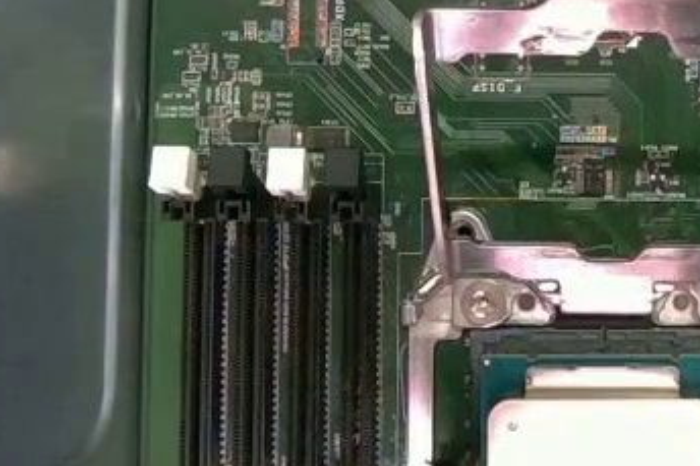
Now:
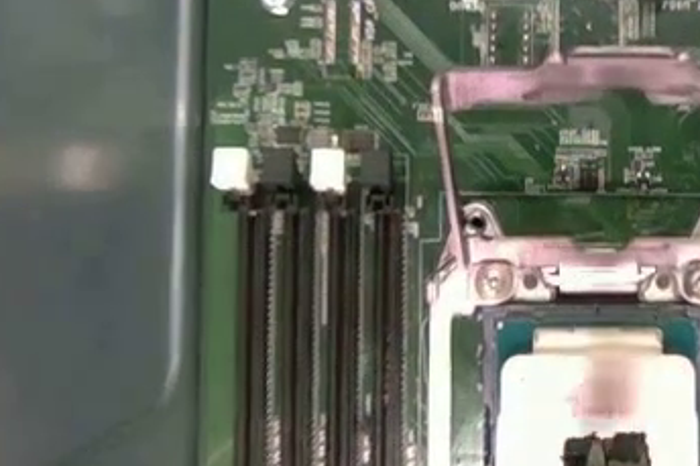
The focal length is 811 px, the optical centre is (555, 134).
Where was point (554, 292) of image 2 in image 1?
[554, 313]
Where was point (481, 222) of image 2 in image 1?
[469, 231]
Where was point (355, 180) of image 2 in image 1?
[319, 183]
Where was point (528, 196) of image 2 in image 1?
[523, 201]
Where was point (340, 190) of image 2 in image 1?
[301, 194]
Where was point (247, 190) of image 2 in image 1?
[191, 194]
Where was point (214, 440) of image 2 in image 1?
out of view
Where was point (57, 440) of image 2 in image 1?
out of view
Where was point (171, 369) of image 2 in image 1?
[105, 405]
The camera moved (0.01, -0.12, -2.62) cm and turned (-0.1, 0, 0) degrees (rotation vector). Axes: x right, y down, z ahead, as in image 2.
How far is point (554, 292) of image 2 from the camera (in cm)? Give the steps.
Same point in image 1: (554, 313)
Lens distortion: small
Without the rotation = (554, 313) rotated by (0.1, 0, 0) degrees = (554, 312)
Shift in y = 312 - 292 = 20 px
Pixels from centre = 312 - 134 = 178 px
Depth = (focal length * move down - pixels from centre * move ahead) / shift = (811 * (-0.12) - 178 * (-2.62)) / 20 = (-97.32 - (-466.36)) / 20 = 369.04 / 20 = 18.5 cm
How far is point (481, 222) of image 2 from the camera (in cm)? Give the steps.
Same point in image 1: (469, 231)
Lens distortion: small
Without the rotation = (469, 231) rotated by (0.1, 0, 0) degrees = (469, 230)
Shift in x = 469 - 481 = -12 px
Pixels from centre = 469 - 555 = -86 px
Depth = (focal length * move right - pixels from centre * move ahead) / shift = (811 * 0.01 - (-86) * (-2.62)) / (-12) = (8.11 - 225.32) / (-12) = -217.21 / (-12) = 18.1 cm
